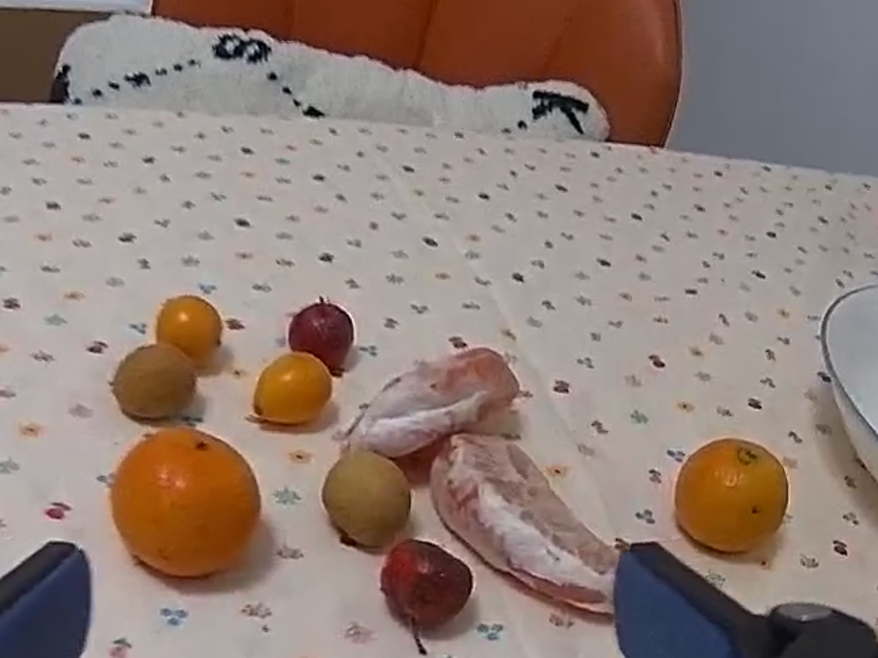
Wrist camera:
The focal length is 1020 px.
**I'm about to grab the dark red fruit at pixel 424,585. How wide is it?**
2.3 cm

